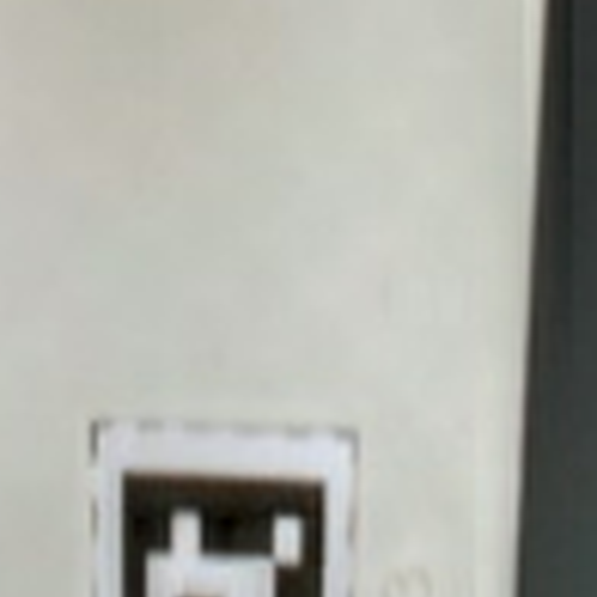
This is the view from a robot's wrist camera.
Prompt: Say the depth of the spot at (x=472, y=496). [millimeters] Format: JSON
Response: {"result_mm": 95}

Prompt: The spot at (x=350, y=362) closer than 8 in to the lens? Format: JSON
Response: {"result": true}

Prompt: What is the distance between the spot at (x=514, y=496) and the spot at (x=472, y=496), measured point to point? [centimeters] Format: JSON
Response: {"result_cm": 0.4}

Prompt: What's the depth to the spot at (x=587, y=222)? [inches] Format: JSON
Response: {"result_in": 4.8}

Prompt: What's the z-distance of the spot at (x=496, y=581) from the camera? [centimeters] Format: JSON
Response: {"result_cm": 9.7}

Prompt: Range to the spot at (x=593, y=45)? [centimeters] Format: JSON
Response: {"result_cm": 11.8}

